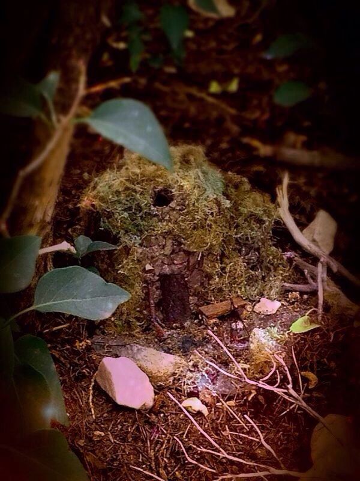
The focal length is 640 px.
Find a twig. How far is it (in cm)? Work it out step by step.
Pixel: (320, 290)
Edges: (320, 259), (320, 321)
Span in pixels = 321 - 259 = 62 px
True span: about 5.8 cm
Distance = focal length * true span / span in pixels = 640 * 5.8 / 62 = 59.9 cm
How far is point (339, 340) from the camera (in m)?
0.582
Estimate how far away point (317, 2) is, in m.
0.370
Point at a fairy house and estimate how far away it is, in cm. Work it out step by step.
Pixel: (184, 235)
Edges: (83, 196), (283, 273)
Span in pixels = sqrt((283 - 83)^2 + (273 - 196)^2) = 214 px
True span: about 20.8 cm
Distance = focal length * true span / span in pixels = 640 * 20.8 / 214 = 62.2 cm
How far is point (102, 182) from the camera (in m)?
0.608
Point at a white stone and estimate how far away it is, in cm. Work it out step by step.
Pixel: (155, 362)
Edges: (120, 349), (181, 372)
Span in pixels = sqrt((181 - 120)^2 + (372 - 349)^2) = 65 px
True span: about 6.2 cm
Distance = focal length * true span / span in pixels = 640 * 6.2 / 65 = 61.0 cm
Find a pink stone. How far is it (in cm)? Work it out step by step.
Pixel: (125, 382)
Edges: (101, 362), (152, 404)
Span in pixels = sqrt((152 - 101)^2 + (404 - 362)^2) = 66 px
True span: about 6.0 cm
Distance = focal length * true span / span in pixels = 640 * 6.0 / 66 = 58.2 cm
